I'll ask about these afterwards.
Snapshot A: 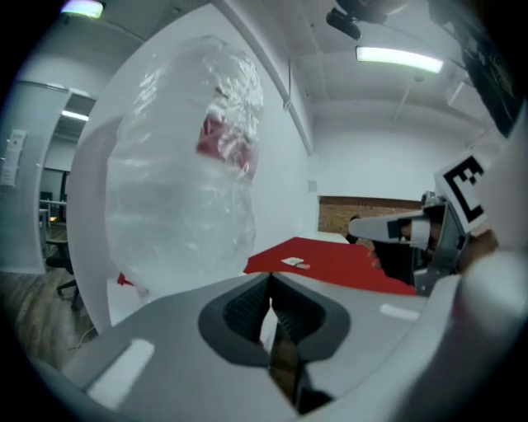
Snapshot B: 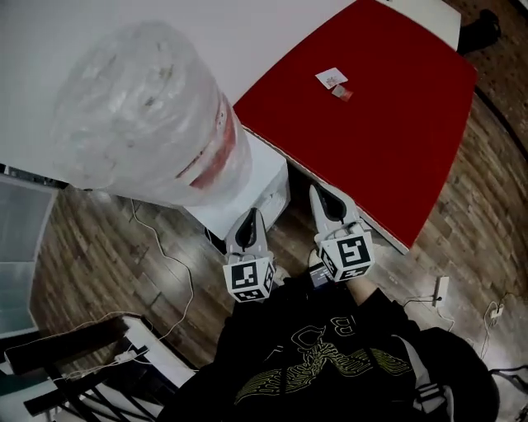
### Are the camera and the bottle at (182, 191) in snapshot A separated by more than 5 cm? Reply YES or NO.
YES

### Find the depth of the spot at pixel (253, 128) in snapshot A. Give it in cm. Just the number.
18

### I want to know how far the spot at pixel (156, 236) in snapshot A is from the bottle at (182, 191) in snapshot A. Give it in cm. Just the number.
5

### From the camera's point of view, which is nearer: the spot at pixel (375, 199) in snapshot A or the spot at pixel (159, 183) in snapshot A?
spot at pixel (159, 183) in snapshot A

